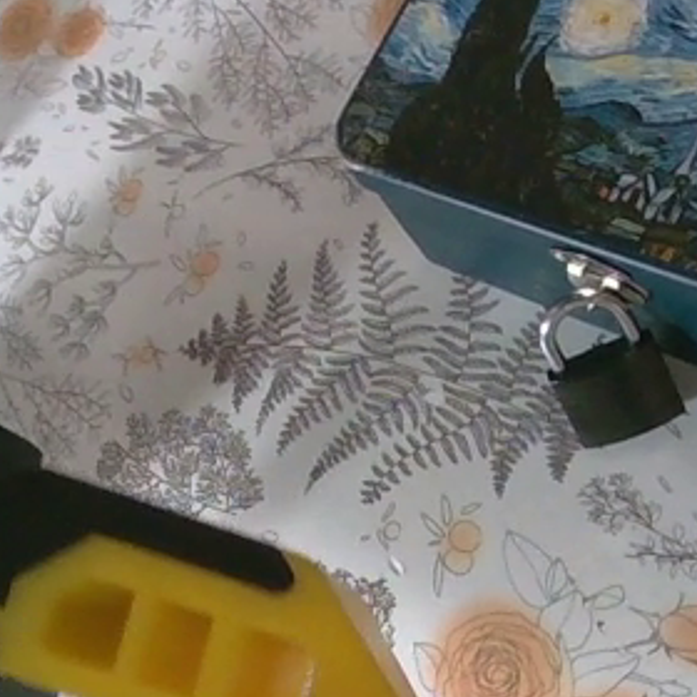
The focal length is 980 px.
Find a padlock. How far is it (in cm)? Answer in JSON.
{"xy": [616, 389], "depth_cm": 27.8}
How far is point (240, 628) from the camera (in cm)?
12.0
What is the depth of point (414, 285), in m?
0.347
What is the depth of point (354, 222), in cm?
36.6
